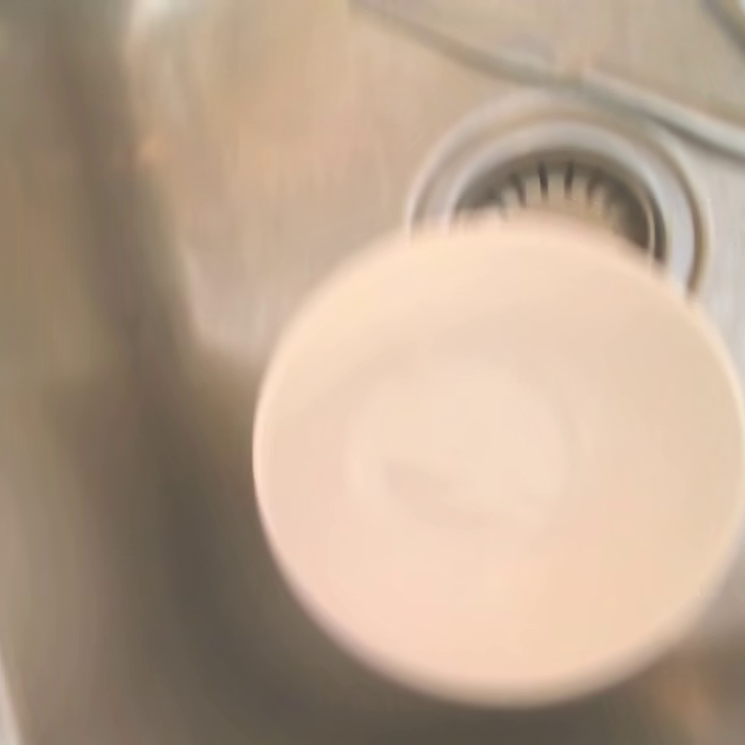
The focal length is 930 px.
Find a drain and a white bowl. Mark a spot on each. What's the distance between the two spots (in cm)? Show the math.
Drain: pixel (539, 151), depth ≈ 38.2 cm
White bowl: pixel (505, 450), depth ≈ 30.7 cm
Difference in the image plane ≈ 12.0 cm
Depth difference = 38.2 − 30.7 = 7.5 cm
Total distance = √(difference in the image plane² + depth difference²) = √(12.0² + 7.5²) = 14.2 cm
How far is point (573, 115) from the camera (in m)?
0.379
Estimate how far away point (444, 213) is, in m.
0.385
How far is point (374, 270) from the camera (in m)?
0.297
